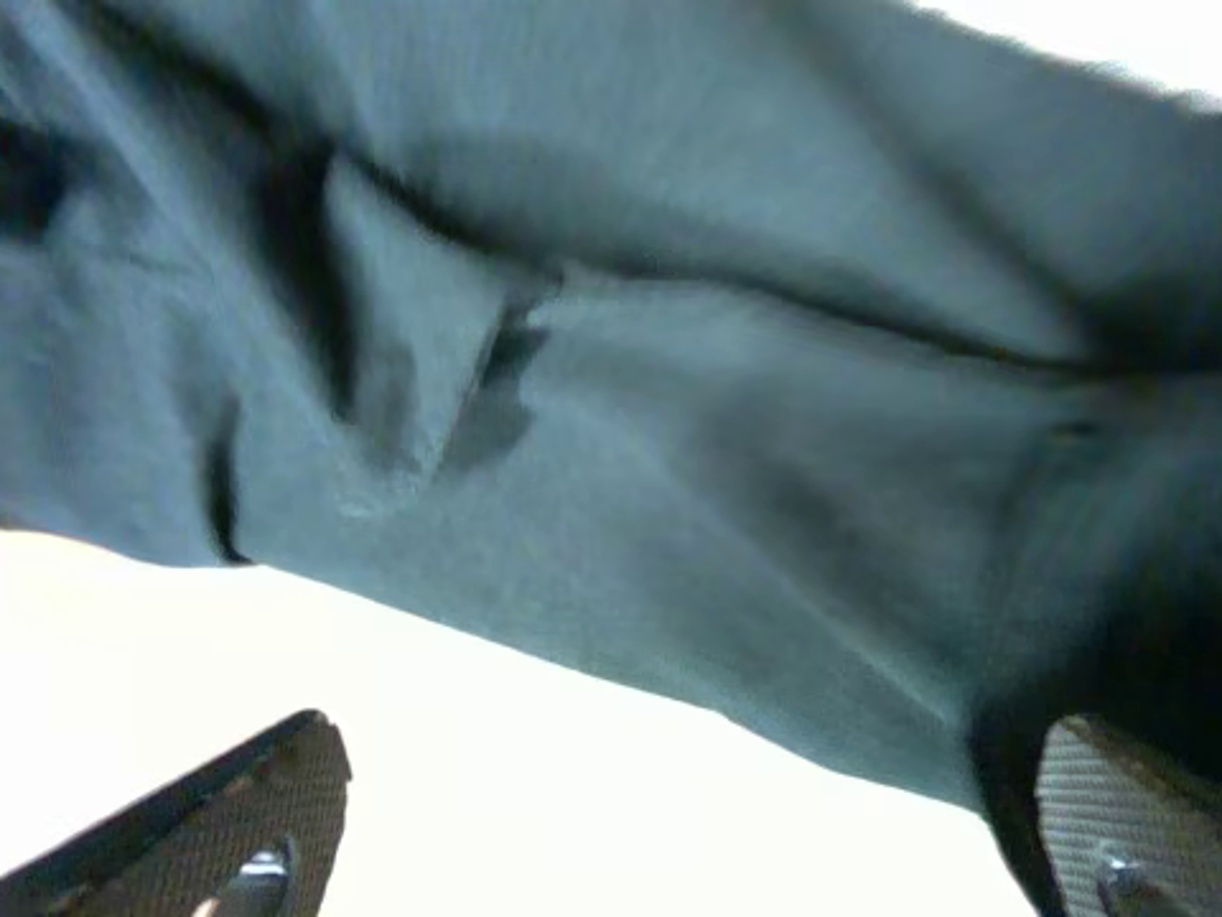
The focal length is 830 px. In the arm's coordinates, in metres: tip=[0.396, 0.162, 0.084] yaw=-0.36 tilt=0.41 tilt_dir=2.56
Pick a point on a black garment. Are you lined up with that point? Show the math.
Black garment: pixel (894, 385)
Where the gripper would land: (858, 497)
Offset right in the image ≈ 0.006 m
Offset up in the image ≈ 0.026 m
Image right, in the arm's axes = (cos(yaw), sin(yaw)) = (cos(-0.36), sin(-0.36)) = (0.936, -0.352)
Image up, in the arm's axes = (-sin(yaw), cos(yaw)) = (0.352, 0.936)
Move = offset right × image right + offset up × image up = 0.006 × (0.936, -0.352) + 0.026 × (0.352, 0.936) = (0.015, 0.022) m
New position = tip + move = (0.396, 0.162) + (0.015, 0.022) = (0.411, 0.184) m
Distance to move = √(0.015² + 0.022²) = 0.027 m
Lined up (within 0.02 m)? 0.027 ≥ 0.02, so no
